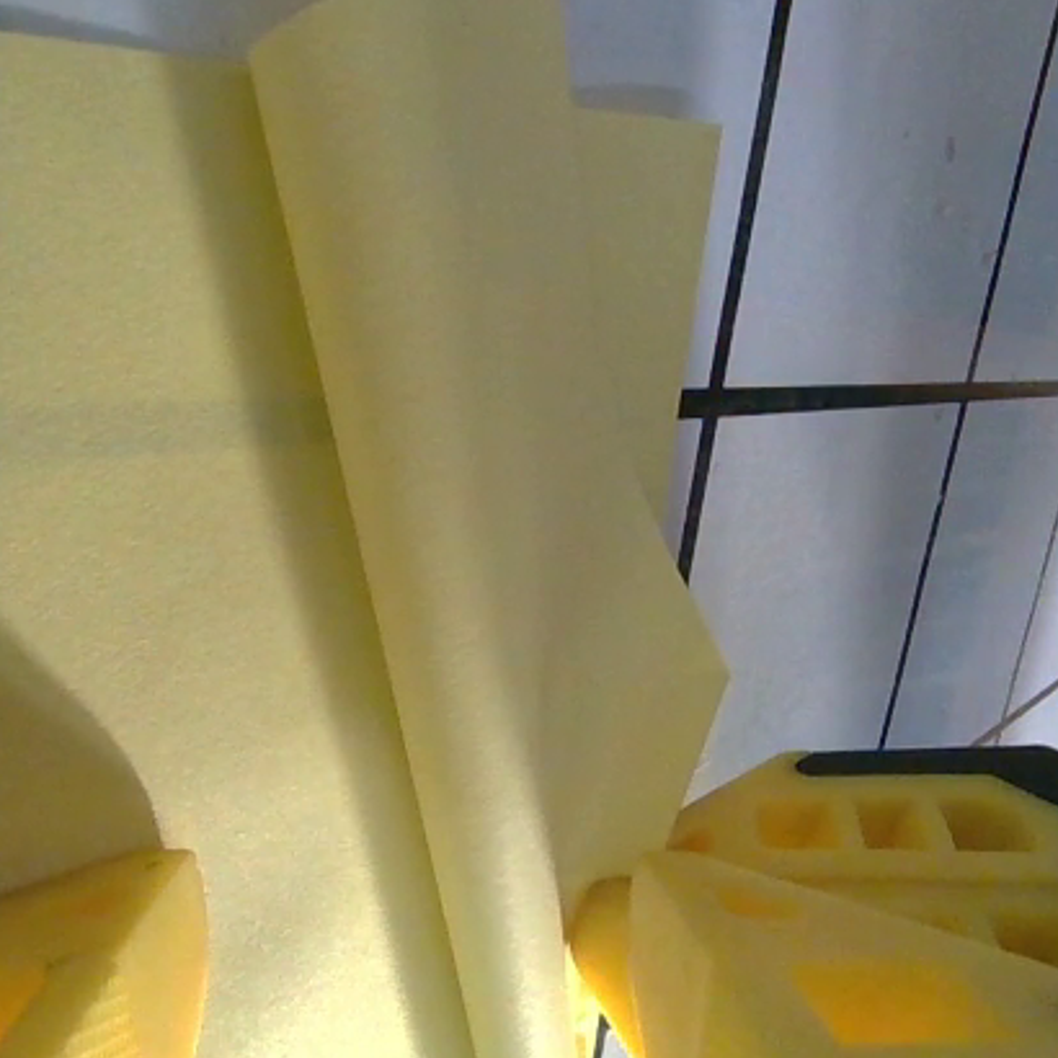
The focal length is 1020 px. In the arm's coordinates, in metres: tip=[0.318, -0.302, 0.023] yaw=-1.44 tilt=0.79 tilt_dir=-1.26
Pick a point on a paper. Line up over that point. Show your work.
Paper: at (94, 525)
Spot straight below the gripper: (308, 830)
Error right in the picture ≈ -0.020 m
Error up in the picture ≈ 0.037 m
Picture right, in the arm's axes = (cos(yaw), sin(yaw)) = (cos(-1.44), sin(-1.44)) = (0.130, -0.991)
Picture up, in the arm's axes = (-sin(yaw), cos(yaw)) = (0.991, 0.130)
Move = error right × picture right + error up × picture up = -0.020 × (0.130, -0.991) + 0.037 × (0.991, 0.130) = (0.034, 0.025) m
New position = tip + move = (0.318, -0.302) + (0.034, 0.025) = (0.352, -0.277) m
Length of the move = √(0.034² + 0.025²) = 0.042 m
Lined up before the move (within 0.02 m)? 0.042 ≥ 0.02, so no
